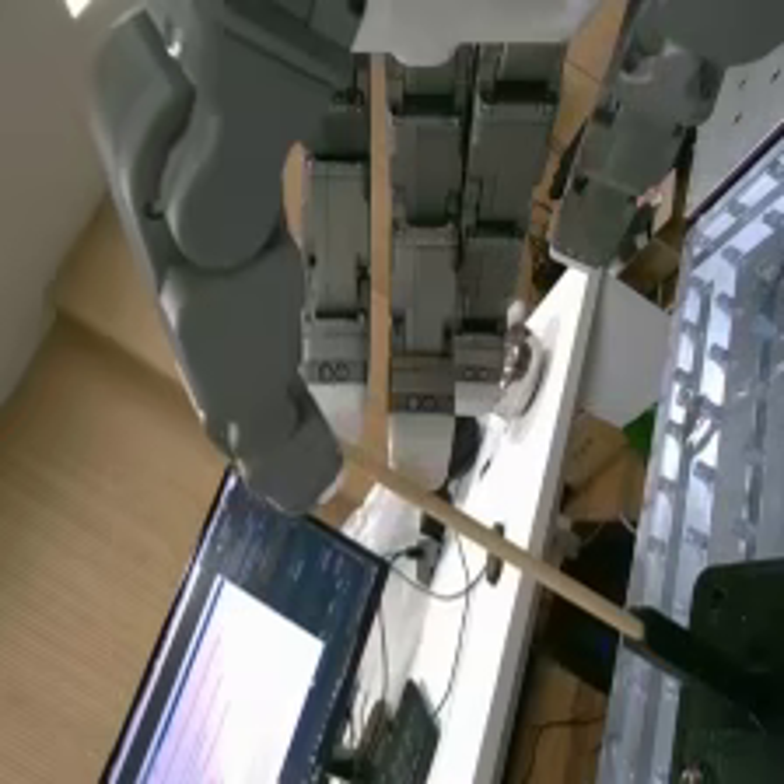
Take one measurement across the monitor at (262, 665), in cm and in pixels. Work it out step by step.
Real size ≈ 32.5 cm
Opposite edges: (167, 626), (348, 700)
Size in pixels = √((348 − 167)² + (700 − 626)²) = 196 px
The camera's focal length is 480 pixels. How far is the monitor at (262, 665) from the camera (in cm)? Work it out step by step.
Depth = focal length × real size ÷ size in pixels = 480 × 32.5 ÷ 196 = 79.6 cm
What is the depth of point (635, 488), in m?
1.665
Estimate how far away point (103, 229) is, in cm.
254.7
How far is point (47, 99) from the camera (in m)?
2.026
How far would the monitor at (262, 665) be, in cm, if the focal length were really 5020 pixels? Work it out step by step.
Depth = focal length × real size ÷ size in pixels = 5020 × 32.5 ÷ 196 = 832.4 cm
